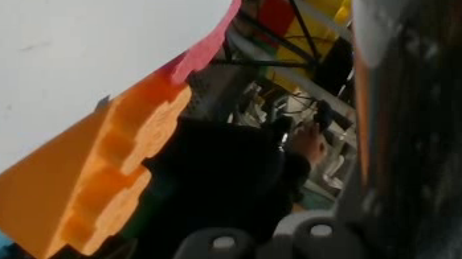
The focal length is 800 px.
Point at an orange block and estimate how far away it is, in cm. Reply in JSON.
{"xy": [74, 192], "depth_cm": 93.9}
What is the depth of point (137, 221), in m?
1.842
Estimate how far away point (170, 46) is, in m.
0.645
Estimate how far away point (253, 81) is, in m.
2.710
